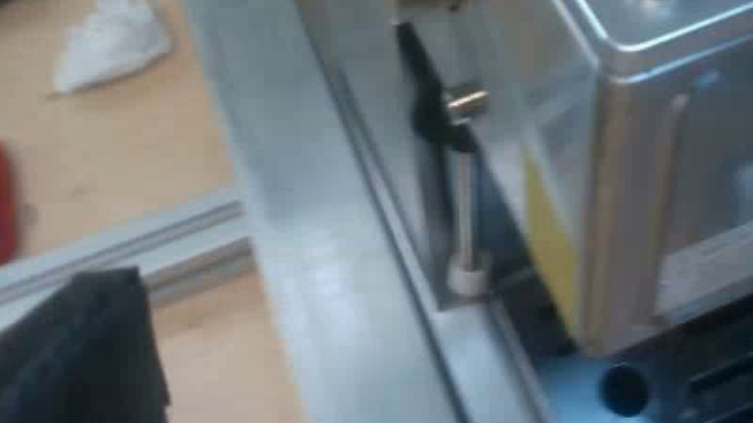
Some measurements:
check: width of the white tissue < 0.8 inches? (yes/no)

no

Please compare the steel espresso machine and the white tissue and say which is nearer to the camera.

steel espresso machine

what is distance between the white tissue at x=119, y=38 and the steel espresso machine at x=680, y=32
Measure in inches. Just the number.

17.9

